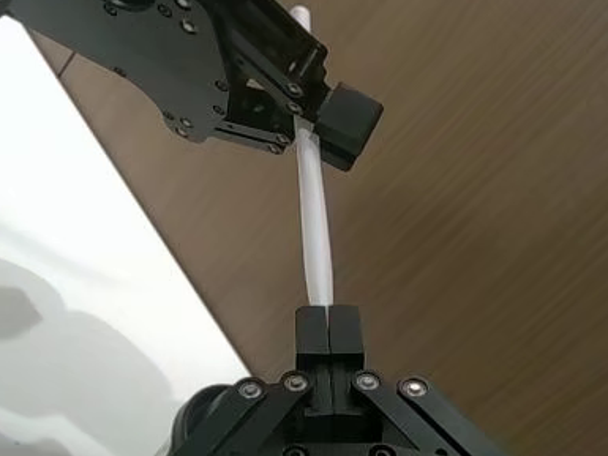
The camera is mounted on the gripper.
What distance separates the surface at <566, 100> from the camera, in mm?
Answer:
approximately 415 mm
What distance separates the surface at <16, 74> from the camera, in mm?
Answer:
approximately 677 mm
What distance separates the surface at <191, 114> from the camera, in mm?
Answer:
approximately 247 mm
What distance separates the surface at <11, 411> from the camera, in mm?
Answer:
approximately 349 mm
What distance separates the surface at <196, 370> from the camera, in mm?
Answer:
approximately 501 mm
